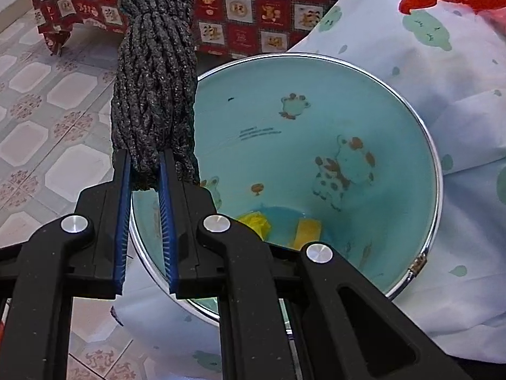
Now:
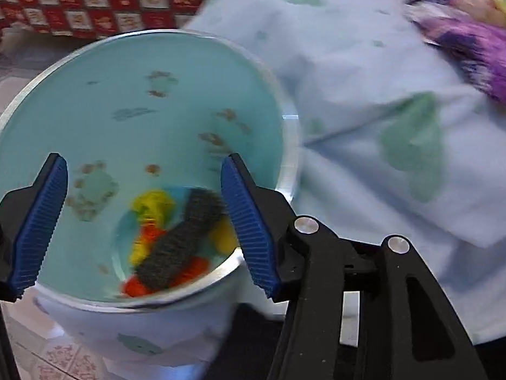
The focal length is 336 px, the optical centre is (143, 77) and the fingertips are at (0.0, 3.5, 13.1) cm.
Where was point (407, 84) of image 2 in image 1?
out of view
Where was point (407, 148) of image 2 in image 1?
out of view
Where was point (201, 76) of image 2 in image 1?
[336, 104]
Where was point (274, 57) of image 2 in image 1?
[409, 94]
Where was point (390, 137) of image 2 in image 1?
[504, 177]
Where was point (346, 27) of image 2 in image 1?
[471, 74]
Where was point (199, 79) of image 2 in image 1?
[334, 106]
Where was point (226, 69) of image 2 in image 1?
[367, 100]
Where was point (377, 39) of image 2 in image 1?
[496, 88]
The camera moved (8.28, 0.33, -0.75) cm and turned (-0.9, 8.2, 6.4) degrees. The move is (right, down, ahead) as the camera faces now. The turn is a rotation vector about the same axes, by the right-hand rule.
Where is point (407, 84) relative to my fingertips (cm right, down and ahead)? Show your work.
In image 1: out of view, so can't triangulate
Depth by eye ≈ 15.5 cm
Right of the camera ≈ 15.8 cm
Down from the camera ≈ 0.4 cm
Offset = (right, down, depth) - fingertips = (15.8, 0.4, 15.5) - (0.0, 3.5, 13.1) = (15.8, -3.1, 2.4) cm
Between the fingers? no
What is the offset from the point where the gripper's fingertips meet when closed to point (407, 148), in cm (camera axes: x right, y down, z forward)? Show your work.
In image 1: out of view, so can't triangulate
Depth by eye ≈ 13.9 cm
Right of the camera ≈ 14.5 cm
Down from the camera ≈ 3.9 cm
Offset = (right, down, depth) - fingertips = (14.5, 3.9, 13.9) - (0.0, 3.5, 13.1) = (14.5, 0.4, 0.8) cm
Between the fingers? no
